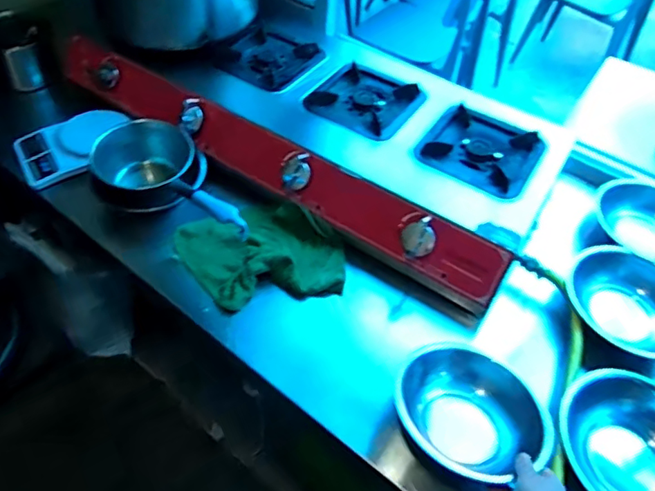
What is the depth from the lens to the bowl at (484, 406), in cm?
64.3
